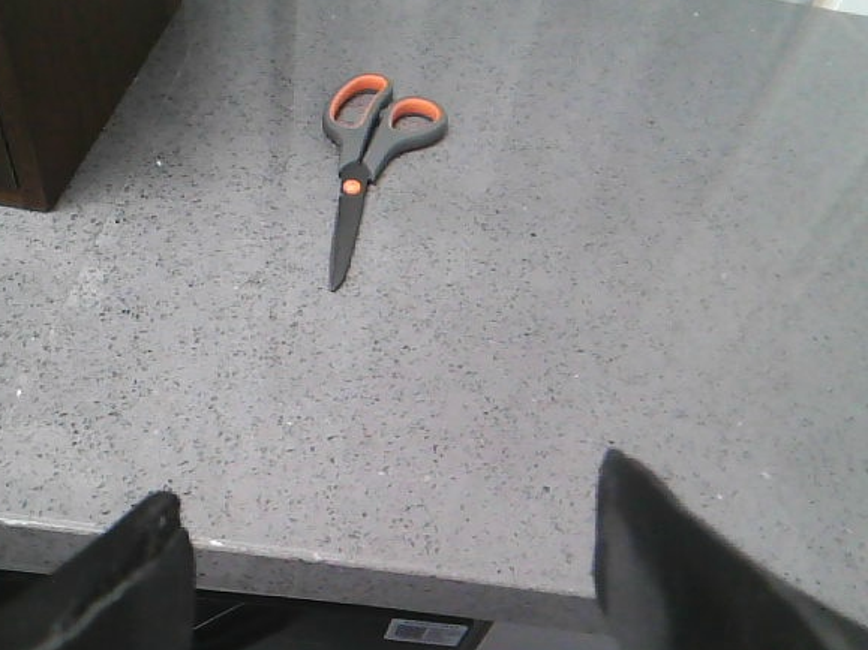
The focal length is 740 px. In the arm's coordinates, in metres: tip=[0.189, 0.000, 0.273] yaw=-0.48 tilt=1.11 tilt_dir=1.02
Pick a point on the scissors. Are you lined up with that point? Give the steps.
Scissors: at (366, 150)
Going straight down, the gripper lands: below the image
Offset right in the image ≈ 0.004 m
Offset up in the image ≈ 0.340 m
Image right, in the arm's axes = (cos(yaw), sin(yaw)) = (cos(-0.48), sin(-0.48)) = (0.887, -0.462)
Image up, in the arm's axes = (-sin(yaw), cos(yaw)) = (0.462, 0.887)
Move = offset right × image right + offset up × image up = 0.004 × (0.887, -0.462) + 0.340 × (0.462, 0.887) = (0.161, 0.300) m
Target = tip + move = (0.189, 0.000) + (0.161, 0.300) = (0.350, 0.300) m
Length of the move = √(0.161² + 0.300²) = 0.340 m
Lined up (within 0.02 m)? 0.340 ≥ 0.02, so no
